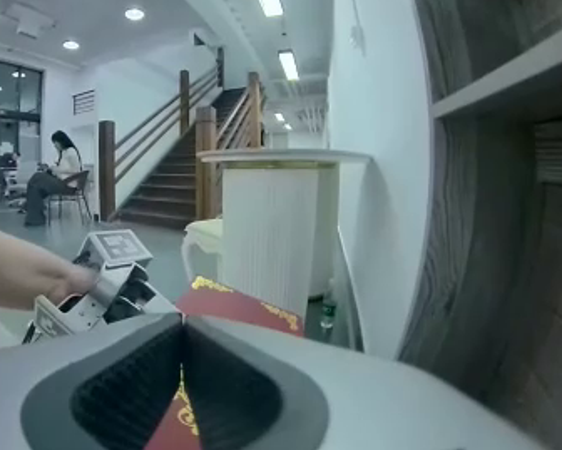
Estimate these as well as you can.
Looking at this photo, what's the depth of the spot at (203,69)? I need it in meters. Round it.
4.7 m

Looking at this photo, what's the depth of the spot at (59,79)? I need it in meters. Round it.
5.2 m

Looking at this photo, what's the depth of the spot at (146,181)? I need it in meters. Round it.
3.2 m

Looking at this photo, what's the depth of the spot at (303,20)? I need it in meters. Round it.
2.6 m

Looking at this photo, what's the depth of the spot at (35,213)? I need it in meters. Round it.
2.1 m

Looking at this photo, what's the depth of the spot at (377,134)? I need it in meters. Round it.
1.0 m

